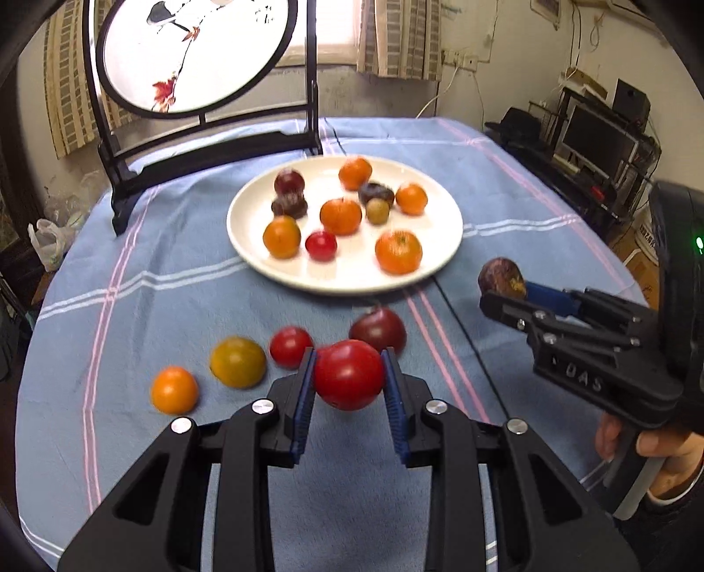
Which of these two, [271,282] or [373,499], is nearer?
[373,499]

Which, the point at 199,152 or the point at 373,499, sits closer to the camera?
the point at 373,499

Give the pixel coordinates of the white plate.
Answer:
[264,264]

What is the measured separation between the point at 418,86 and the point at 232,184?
1.01 m

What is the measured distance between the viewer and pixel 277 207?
286 millimetres

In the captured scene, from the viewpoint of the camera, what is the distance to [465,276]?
0.26m

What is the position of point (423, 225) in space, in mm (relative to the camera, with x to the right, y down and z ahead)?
(88, -74, 302)

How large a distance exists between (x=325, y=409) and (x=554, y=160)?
126.2 cm

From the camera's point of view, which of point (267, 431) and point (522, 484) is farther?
point (267, 431)

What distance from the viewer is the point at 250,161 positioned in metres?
0.42

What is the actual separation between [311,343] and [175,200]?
332 mm

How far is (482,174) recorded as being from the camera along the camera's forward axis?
42.0cm

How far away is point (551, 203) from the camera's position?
0.37 meters

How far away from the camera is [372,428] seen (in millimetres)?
169

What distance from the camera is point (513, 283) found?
0.543ft

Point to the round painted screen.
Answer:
(192, 49)

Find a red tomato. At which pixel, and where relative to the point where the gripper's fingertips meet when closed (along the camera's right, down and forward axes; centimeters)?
(348, 373), offset (0.0, -0.2, -2.9)

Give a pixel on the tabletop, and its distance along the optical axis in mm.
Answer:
(507, 185), 401 mm

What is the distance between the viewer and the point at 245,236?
25.8 centimetres

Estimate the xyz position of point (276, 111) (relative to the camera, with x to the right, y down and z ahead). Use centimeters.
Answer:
(-10.8, -26.9, 33.4)

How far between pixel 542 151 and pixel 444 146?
0.82 meters
